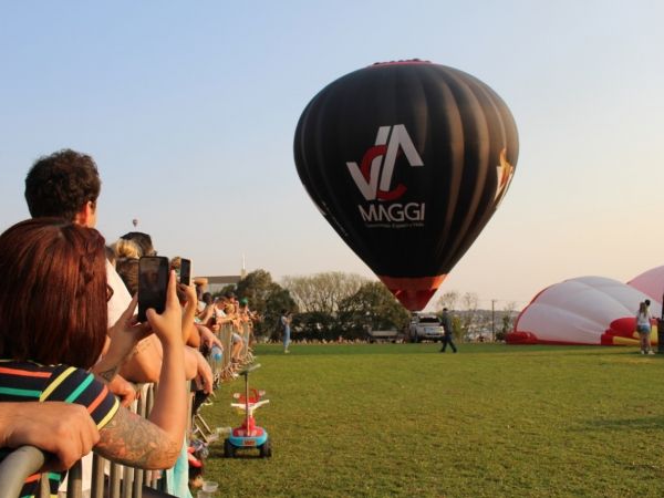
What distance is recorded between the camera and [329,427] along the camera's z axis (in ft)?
26.1

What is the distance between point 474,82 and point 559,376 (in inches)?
271

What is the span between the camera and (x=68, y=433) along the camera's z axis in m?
1.27

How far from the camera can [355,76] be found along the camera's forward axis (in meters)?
16.9

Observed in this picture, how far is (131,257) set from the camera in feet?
13.1

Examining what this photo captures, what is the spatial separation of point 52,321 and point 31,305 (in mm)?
51

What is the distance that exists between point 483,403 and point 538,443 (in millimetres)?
2898

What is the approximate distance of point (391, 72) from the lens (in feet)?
54.2

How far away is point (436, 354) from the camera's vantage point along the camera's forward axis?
22.0 metres

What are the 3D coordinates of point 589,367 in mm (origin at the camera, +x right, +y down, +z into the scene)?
(5389, 2492, 15828)

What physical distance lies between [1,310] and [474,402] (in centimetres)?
908

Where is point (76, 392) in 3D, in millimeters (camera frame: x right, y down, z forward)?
(-508, 285, 1488)

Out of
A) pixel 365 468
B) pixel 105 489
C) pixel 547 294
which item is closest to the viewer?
pixel 105 489

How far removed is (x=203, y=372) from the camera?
3626mm

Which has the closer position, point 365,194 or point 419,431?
point 419,431

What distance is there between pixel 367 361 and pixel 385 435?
11.2 meters

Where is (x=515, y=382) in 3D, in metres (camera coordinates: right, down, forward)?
(3.11, 2.26, 12.81)

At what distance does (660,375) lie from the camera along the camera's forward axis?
13.9 metres

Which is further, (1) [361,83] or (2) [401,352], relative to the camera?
(2) [401,352]

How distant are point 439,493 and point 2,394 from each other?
4.25 m

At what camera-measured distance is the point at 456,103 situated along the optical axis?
15965 mm

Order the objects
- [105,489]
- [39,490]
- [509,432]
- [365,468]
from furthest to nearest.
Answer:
[509,432]
[365,468]
[105,489]
[39,490]

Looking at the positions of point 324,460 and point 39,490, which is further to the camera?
point 324,460
